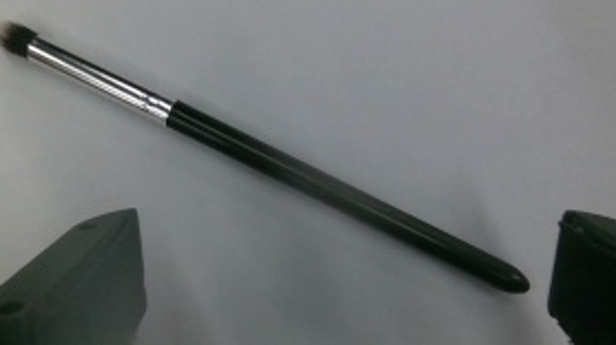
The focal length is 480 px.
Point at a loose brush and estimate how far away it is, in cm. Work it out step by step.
Pixel: (262, 158)
Edge pixels: (1, 31), (528, 286)
Size in the image = sqrt((528 - 1)^2 + (286 - 31)^2) = 585 px
True size: about 15.1 cm
Depth = focal length * true size / size in the image = 480 * 15.1 / 585 = 12.4 cm
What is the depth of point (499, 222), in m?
0.127
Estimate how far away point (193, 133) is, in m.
0.124
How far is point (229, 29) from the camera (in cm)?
12.6
